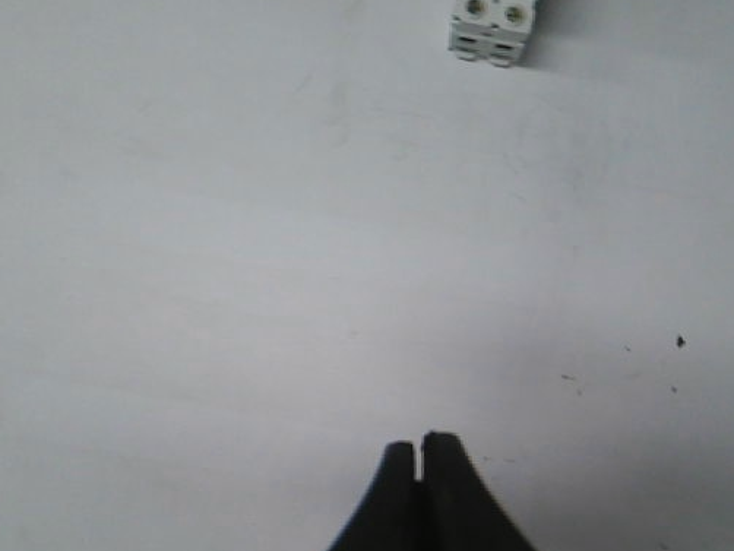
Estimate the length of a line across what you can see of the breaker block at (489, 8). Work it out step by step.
Physical size ≈ 3.6 cm
Edges: (455, 1), (535, 19)
Size in pixels = sqrt((535 - 455)^2 + (19 - 1)^2) = 82 px
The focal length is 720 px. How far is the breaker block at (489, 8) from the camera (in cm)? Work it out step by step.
Depth = focal length * physical size / size in pixels = 720 * 3.6 / 82 = 31.6 cm
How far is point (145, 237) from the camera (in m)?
0.356
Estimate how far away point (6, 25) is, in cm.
36.2
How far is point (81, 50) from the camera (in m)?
0.361
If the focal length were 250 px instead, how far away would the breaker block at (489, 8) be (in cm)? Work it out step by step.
Depth = focal length * physical size / size in pixels = 250 * 3.6 / 82 = 11.0 cm
